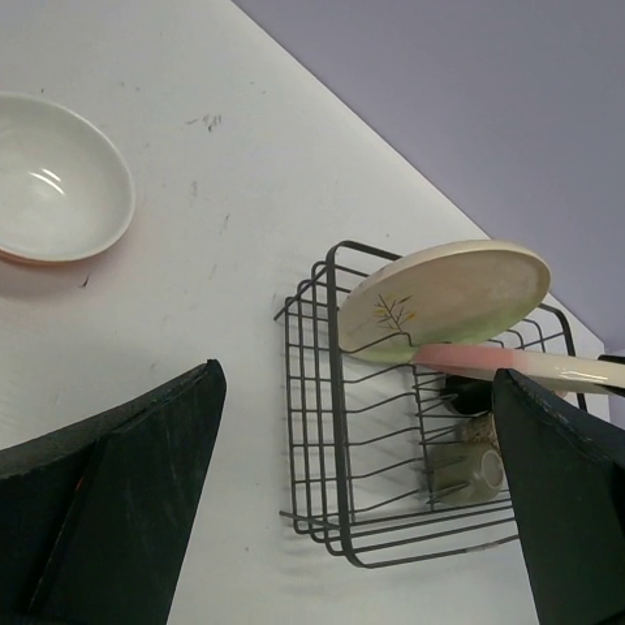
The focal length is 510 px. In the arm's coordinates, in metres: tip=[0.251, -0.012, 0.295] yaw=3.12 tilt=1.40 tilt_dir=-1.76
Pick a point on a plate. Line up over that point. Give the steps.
Plate: pixel (556, 371)
Where the gripper would land: (71, 474)
Gap right in the picture ≈ 0.203 m
Gap up in the picture ≈ 0.063 m
Picture right, in the arm's axes = (cos(yaw), sin(yaw)) = (cos(3.12), sin(3.12)) = (-1.000, 0.022)
Picture up, in the arm's axes = (-sin(yaw), cos(yaw)) = (-0.022, -1.000)
Move = gap right × picture right + gap up × picture up = 0.203 × (-1.000, 0.022) + 0.063 × (-0.022, -1.000) = (-0.204, -0.059) m
Target = tip + move = (0.251, -0.012) + (-0.204, -0.059) = (0.047, -0.071) m
Length of the move = √((-0.204)² + (-0.059)²) = 0.212 m
Lined up before moving (within 0.02 m)? 0.212 ≥ 0.02, so no
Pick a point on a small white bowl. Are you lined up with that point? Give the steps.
Small white bowl: pixel (47, 182)
Where the gripper would land: (71, 474)
Gap right in the picture ≈ -0.071 m
Gap up in the picture ≈ 0.194 m
Picture right, in the arm's axes = (cos(yaw), sin(yaw)) = (cos(3.12), sin(3.12)) = (-1.000, 0.022)
Picture up, in the arm's axes = (-sin(yaw), cos(yaw)) = (-0.022, -1.000)
Move = gap right × picture right + gap up × picture up = -0.071 × (-1.000, 0.022) + 0.194 × (-0.022, -1.000) = (0.067, -0.196) m
Target = tip + move = (0.251, -0.012) + (0.067, -0.196) = (0.318, -0.208) m
Length of the move = √(0.067² + (-0.196)²) = 0.207 m
Lined up (within 0.02 m)? 0.207 ≥ 0.02, so no
